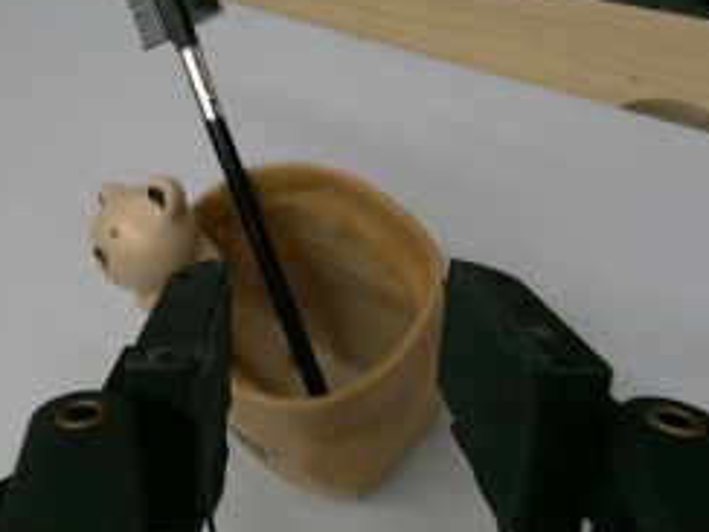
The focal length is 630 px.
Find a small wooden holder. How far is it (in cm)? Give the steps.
Pixel: (358, 254)
Edge pixels: (307, 165), (360, 496)
Apparent size = sqrt((360 - 307)^2 + (496 - 165)^2) = 335 px
Real size ≈ 9.8 cm
Distance = focal length * real size / apparent size = 630 * 9.8 / 335 = 18.4 cm
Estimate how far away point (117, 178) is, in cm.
31.1
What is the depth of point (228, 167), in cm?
16.1
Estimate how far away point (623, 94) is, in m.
0.292
